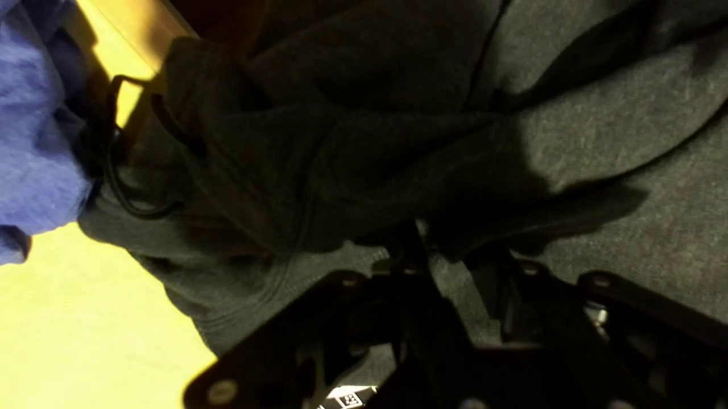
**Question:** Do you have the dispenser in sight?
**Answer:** no

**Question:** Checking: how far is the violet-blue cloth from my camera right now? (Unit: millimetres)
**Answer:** 183

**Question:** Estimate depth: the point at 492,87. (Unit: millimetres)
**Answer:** 139

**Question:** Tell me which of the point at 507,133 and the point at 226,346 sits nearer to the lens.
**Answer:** point at 507,133

